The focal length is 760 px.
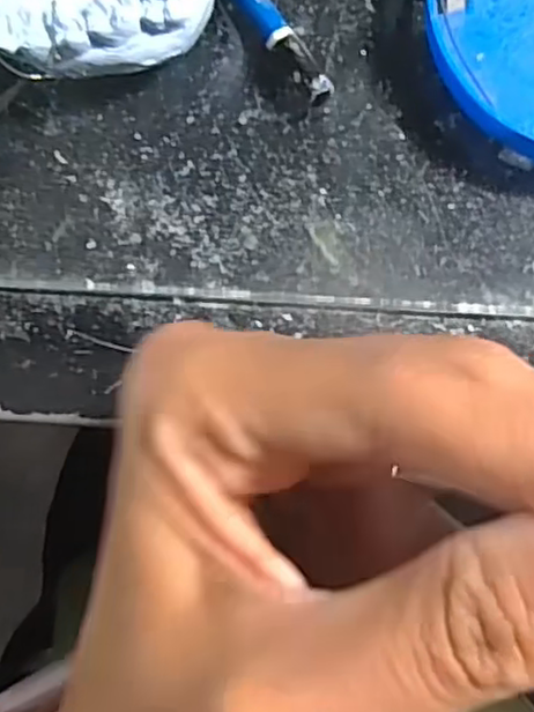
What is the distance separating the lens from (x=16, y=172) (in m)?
0.196

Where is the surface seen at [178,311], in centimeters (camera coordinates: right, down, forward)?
(-2.2, -1.1, 19.1)

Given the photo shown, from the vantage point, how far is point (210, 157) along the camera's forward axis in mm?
192

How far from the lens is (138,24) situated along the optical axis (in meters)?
0.169

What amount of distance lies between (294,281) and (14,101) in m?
0.088

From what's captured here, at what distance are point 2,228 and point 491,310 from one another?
12.4cm

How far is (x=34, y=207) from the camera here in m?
0.195

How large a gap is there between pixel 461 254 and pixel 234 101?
0.228ft

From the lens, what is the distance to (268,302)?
187 mm

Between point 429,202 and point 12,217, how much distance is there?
0.346ft

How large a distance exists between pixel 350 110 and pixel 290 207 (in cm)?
2.8

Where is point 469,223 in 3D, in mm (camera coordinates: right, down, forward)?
(49, -32, 181)

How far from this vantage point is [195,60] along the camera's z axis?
0.634 feet

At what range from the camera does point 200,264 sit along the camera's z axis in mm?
190

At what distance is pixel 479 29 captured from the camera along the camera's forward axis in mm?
176

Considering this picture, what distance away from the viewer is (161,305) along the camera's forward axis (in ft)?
0.628

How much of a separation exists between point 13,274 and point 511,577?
151 millimetres

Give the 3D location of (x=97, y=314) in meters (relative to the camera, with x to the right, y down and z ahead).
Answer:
(-0.042, -0.011, 0.194)
